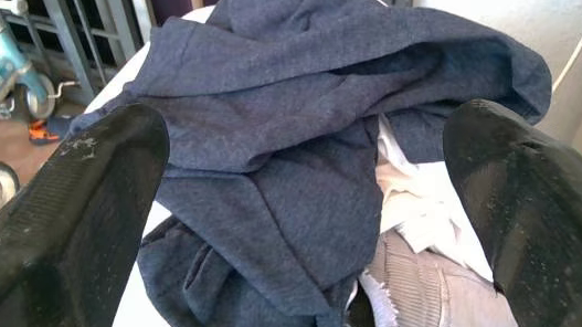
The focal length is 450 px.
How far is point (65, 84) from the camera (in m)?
1.18
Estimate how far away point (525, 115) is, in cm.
19.6
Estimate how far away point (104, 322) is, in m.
0.07
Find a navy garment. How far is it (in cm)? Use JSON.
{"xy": [310, 93], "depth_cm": 20.4}
